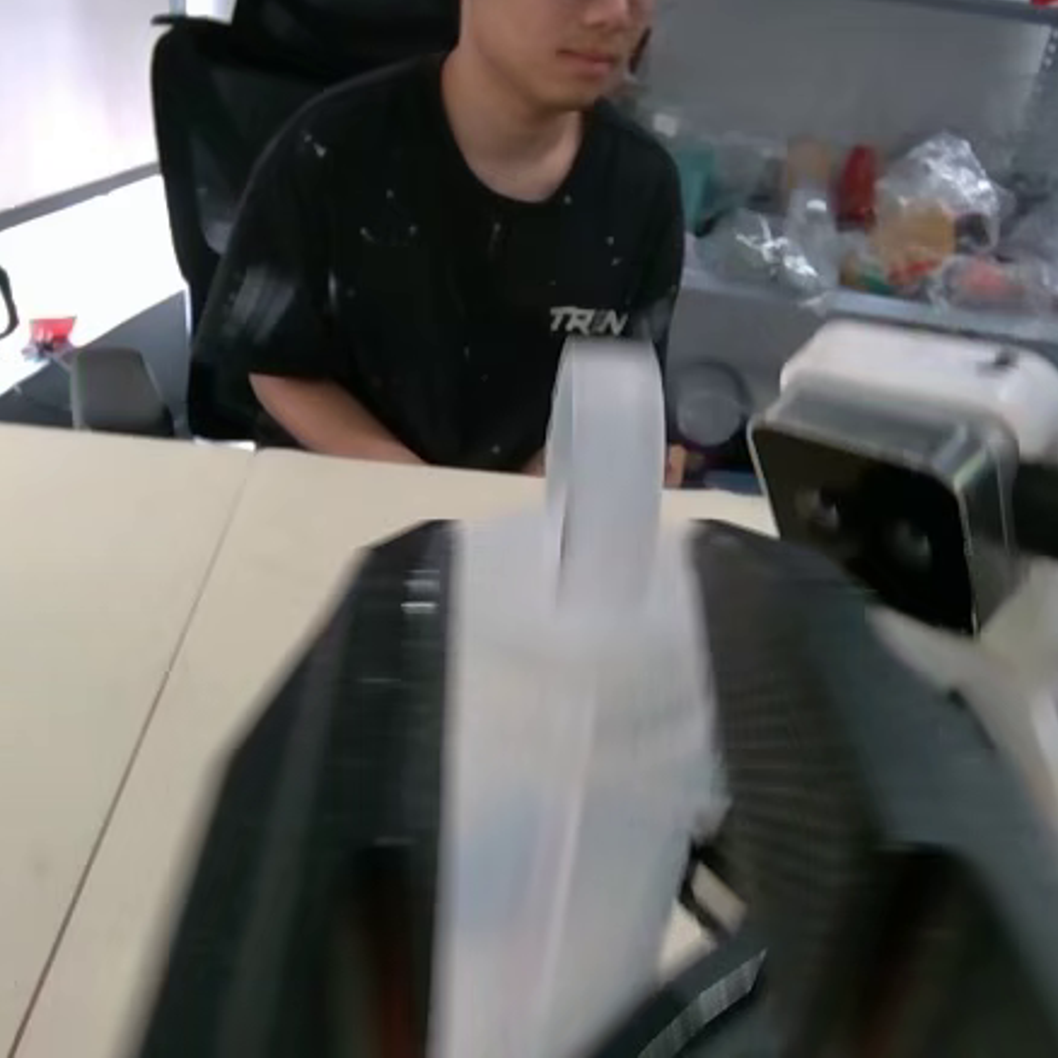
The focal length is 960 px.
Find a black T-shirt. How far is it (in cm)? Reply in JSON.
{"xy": [390, 278], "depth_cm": 87.4}
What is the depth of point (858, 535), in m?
0.167
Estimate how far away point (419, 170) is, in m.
0.855
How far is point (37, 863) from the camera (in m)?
0.331
